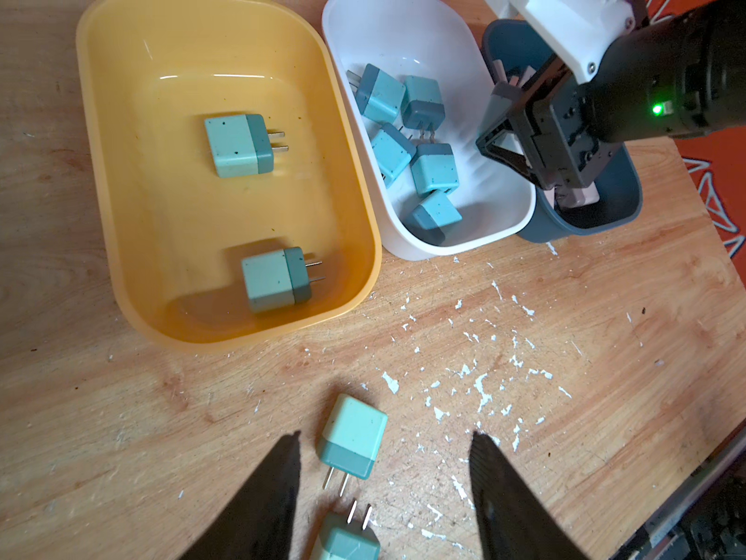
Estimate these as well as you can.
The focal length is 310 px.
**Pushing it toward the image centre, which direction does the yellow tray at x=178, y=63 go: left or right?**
right

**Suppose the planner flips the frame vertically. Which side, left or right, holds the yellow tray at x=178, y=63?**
left

